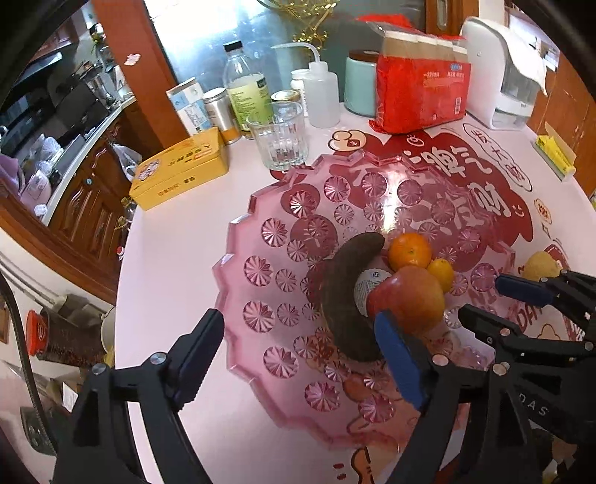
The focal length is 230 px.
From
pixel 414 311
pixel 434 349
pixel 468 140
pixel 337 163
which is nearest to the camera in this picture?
pixel 414 311

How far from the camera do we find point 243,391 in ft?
0.636

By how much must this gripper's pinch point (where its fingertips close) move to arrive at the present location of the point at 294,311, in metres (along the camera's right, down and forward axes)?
(-0.002, 0.019, 0.078)

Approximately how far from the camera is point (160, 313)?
248mm

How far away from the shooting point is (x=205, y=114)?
36.8 centimetres

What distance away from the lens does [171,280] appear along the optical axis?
0.885 ft

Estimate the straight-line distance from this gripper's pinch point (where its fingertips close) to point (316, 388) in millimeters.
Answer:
73

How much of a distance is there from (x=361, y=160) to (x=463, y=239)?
0.141 m

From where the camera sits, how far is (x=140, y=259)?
0.978ft

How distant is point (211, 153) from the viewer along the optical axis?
1.044ft

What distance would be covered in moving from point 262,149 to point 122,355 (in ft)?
1.188

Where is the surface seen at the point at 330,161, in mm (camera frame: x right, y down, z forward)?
(37, -99, 234)

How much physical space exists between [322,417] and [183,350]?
108 millimetres

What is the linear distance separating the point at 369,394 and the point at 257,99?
0.428 m

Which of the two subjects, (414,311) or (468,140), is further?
(468,140)

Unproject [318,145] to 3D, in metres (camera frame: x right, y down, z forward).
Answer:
(0.036, -0.181, 0.359)

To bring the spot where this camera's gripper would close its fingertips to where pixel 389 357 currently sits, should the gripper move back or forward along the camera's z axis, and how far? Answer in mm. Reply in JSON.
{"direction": "back", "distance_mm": 40}

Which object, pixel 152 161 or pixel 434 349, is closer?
pixel 434 349

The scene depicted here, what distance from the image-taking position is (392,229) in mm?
243

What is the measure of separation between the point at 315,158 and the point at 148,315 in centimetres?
33.8

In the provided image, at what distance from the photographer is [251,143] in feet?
1.292

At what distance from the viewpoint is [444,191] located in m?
0.203

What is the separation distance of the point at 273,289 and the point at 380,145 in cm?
30.2

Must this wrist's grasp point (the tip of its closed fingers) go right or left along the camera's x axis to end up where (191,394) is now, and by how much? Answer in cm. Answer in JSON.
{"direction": "left", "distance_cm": 3.9}

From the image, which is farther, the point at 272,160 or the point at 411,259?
the point at 272,160

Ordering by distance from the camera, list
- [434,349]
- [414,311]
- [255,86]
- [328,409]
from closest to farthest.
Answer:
[328,409], [414,311], [434,349], [255,86]

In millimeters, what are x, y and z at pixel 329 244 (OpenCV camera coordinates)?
(36, -10, 253)
